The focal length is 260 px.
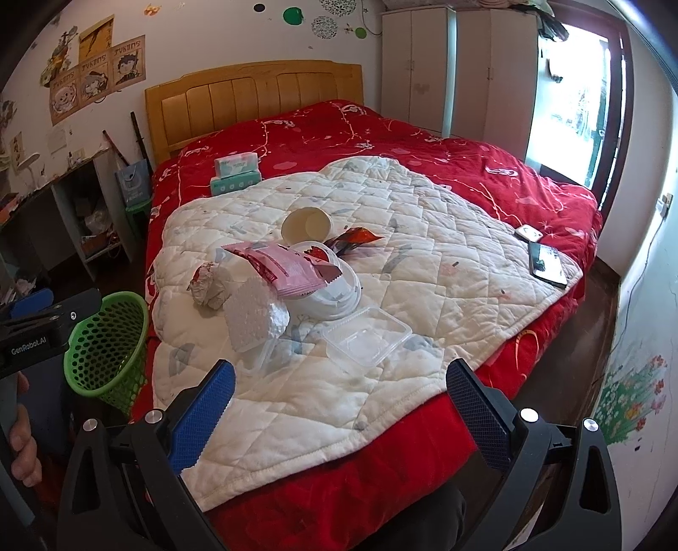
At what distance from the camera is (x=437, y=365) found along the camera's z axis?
245 mm

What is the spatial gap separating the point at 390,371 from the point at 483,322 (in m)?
0.14

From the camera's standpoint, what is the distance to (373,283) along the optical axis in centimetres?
35.0

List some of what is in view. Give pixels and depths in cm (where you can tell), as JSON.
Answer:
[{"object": "white bowl", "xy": [339, 297], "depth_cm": 30.5}, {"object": "pink wrapper", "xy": [284, 267], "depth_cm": 24.9}, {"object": "clear lid", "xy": [367, 339]}, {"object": "white quilt", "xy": [424, 271], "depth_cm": 35.0}, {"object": "paper cup", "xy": [306, 226], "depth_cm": 38.4}, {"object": "red bed", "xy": [445, 153], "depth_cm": 111.7}]

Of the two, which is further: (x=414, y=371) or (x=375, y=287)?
(x=375, y=287)

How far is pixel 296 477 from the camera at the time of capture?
155 mm

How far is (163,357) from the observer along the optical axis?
26.6 cm

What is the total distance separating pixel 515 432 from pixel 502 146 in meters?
2.03

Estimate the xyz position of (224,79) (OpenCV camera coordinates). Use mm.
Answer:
(-798, -1468, 1254)

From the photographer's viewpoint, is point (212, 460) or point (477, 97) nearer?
point (212, 460)

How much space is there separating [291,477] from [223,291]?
0.23 metres

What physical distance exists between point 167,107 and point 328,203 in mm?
1634

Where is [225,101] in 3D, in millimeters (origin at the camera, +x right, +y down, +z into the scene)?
(-790, -1314, 1358)

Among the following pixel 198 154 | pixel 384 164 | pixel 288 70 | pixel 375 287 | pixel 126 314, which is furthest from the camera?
pixel 288 70

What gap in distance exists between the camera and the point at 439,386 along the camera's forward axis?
21.7 centimetres

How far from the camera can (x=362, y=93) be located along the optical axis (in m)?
1.84

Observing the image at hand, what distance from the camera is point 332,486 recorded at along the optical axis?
6.12 inches

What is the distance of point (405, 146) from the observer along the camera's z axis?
46.51 inches
